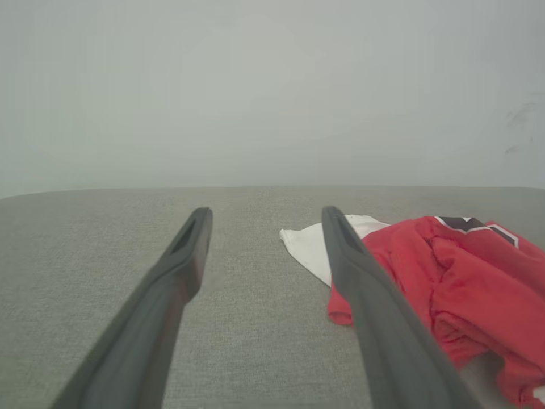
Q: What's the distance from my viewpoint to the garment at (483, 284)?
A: Looks like 19.7cm.
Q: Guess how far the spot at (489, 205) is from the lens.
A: 44.3cm.
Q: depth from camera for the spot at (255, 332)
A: Depth: 23.0cm.
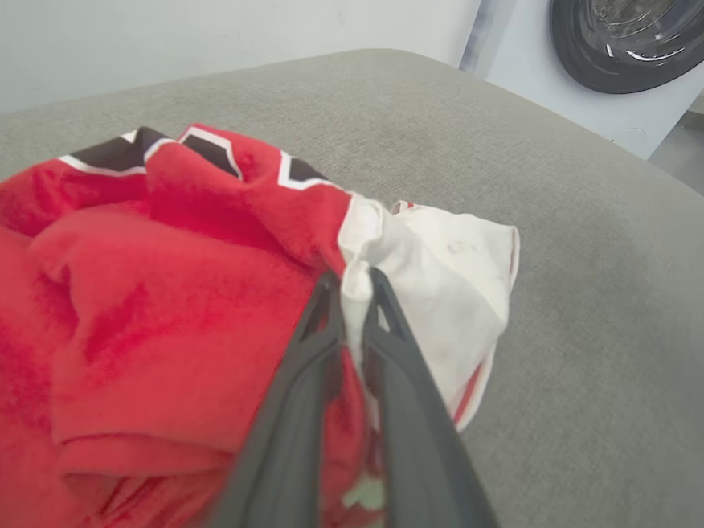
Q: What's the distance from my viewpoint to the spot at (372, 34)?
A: Looks like 75.8cm.
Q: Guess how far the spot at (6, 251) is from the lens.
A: 11.7cm.
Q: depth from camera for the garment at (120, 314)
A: Depth: 10.7cm.
